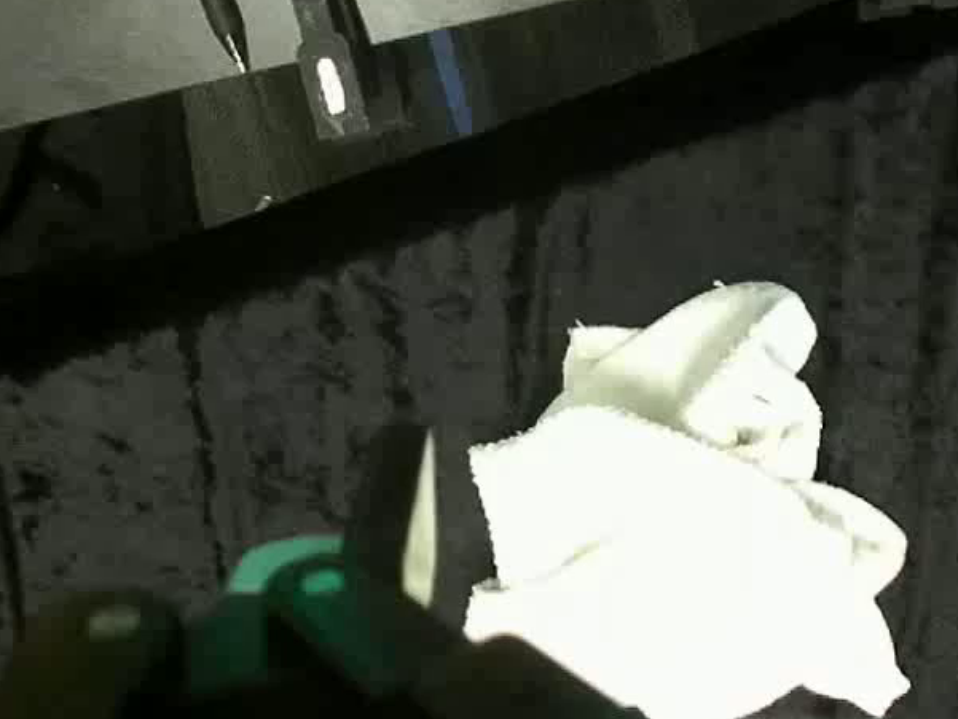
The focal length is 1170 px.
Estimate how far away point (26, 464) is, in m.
0.523
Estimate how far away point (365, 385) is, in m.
0.505
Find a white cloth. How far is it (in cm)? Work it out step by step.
Position in the image: (695, 566)
Opposite edges: (491, 538), (849, 494)
Size in pixels = √((849 − 491)² + (538 − 494)²) = 361 px
Real size ≈ 15.1 cm
Distance = focal length × real size / size in pixels = 1170 × 15.1 / 361 = 48.9 cm
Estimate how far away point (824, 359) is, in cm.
49.2
